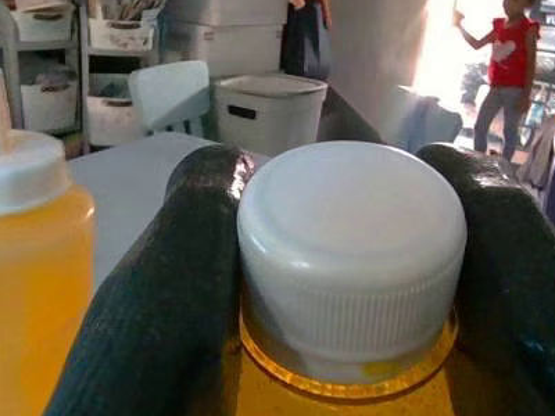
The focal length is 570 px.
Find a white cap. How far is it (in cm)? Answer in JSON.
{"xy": [353, 229], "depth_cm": 6.4}
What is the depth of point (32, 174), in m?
0.152
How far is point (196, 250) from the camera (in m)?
0.063
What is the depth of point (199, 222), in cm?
6.7
